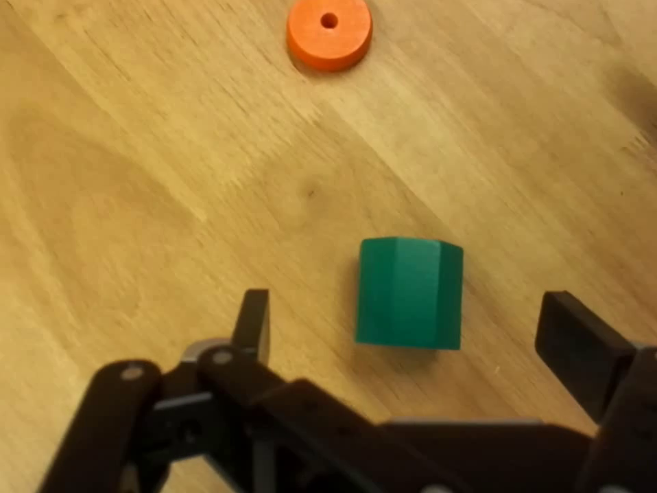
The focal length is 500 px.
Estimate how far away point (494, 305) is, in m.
0.20
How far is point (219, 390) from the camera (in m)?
0.10
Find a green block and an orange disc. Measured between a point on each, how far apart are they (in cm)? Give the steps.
Green block: pixel (411, 267), depth ≈ 17.1 cm
Orange disc: pixel (329, 28), depth ≈ 21.5 cm
Gap across the image ≈ 10.4 cm
Depth gap = 21.5 - 17.1 = 4.4 cm
Total distance = sqrt(gap across the image^2 + depth gap^2) = sqrt(10.4^2 + 4.4^2) = 11.3 cm
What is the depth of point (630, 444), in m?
0.08
